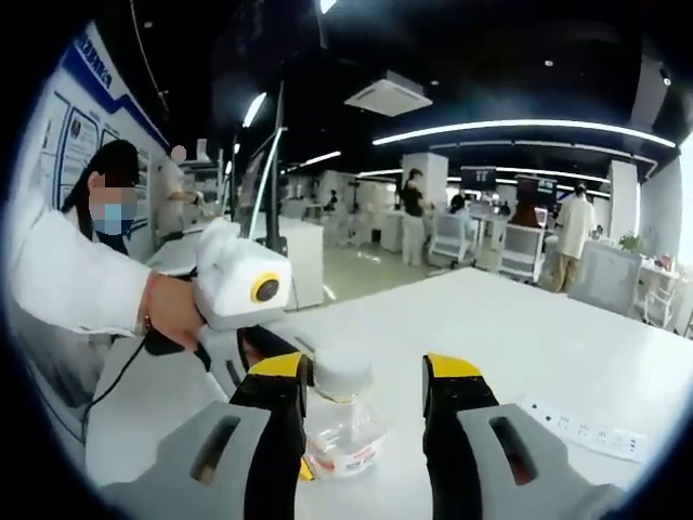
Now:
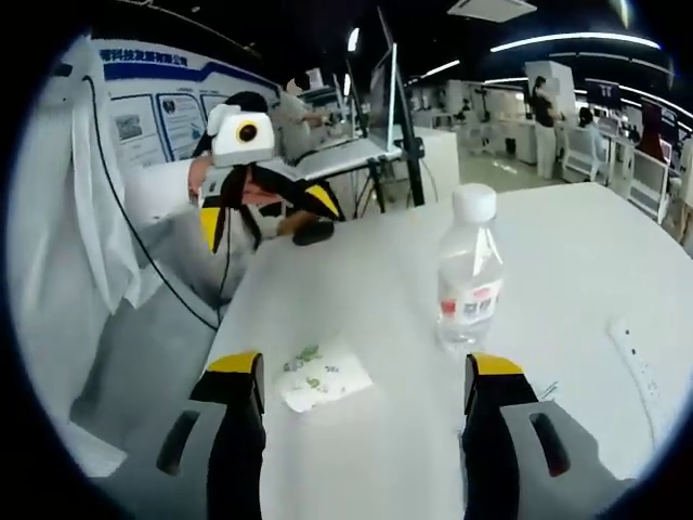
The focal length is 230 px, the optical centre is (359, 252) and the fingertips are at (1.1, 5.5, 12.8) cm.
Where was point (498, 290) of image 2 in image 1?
[382, 442]
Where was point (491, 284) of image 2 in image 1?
[372, 443]
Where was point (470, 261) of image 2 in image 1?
[347, 433]
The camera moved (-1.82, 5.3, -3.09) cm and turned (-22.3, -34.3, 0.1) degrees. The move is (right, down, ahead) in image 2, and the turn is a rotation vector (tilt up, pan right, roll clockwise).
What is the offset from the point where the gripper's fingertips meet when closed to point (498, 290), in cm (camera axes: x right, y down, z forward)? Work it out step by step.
In image 1: (382, 442)
Lens distortion: too large to triangulate
Depth ≈ 16.1 cm
Right of the camera ≈ 11.4 cm
Down from the camera ≈ 3.1 cm
From the fingertips = (right, down, depth) - fingertips = (11.4, 3.1, 16.1) - (1.1, 5.5, 12.8) = (10.3, -2.4, 3.3) cm
Between the fingers? no
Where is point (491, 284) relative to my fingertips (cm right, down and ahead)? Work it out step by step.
In image 1: (372, 443)
Lens distortion: too large to triangulate
Depth ≈ 15.3 cm
Right of the camera ≈ 10.0 cm
Down from the camera ≈ 2.4 cm
From the fingertips = (right, down, depth) - fingertips = (10.0, 2.4, 15.3) - (1.1, 5.5, 12.8) = (8.9, -3.1, 2.5) cm
Between the fingers? no
